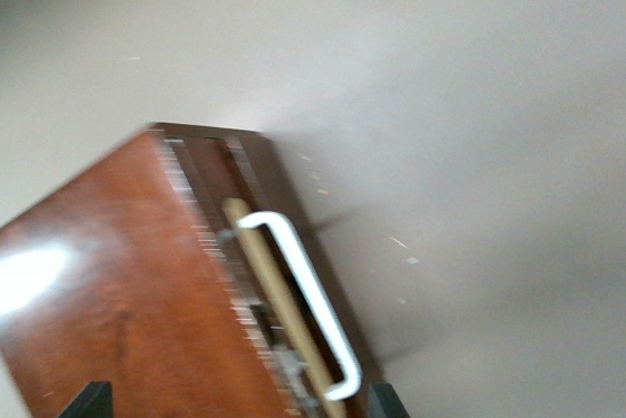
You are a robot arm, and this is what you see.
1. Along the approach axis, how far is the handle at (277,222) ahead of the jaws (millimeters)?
To be level with the handle at (277,222), the gripper must still advance 188 mm.
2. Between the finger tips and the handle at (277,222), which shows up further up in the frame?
The handle at (277,222) is further up in the frame.
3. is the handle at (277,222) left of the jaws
nope
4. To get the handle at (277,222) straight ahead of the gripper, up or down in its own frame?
In the gripper's frame, the vertical direction toward the handle at (277,222) is up.
